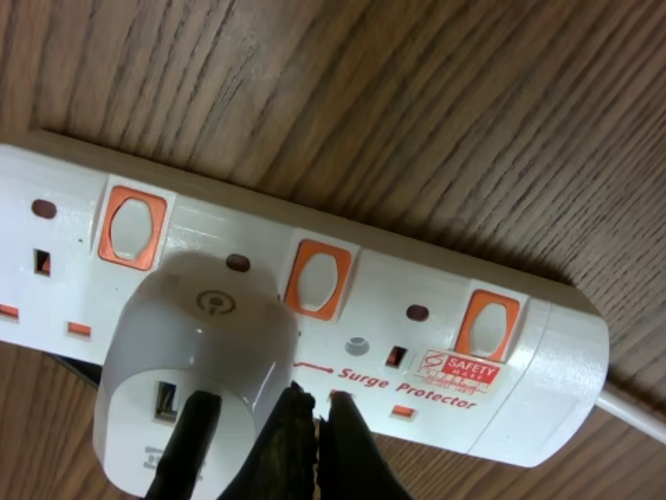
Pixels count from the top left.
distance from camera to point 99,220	12.2 cm.
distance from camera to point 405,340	13.7 cm.
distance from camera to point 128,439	11.3 cm.
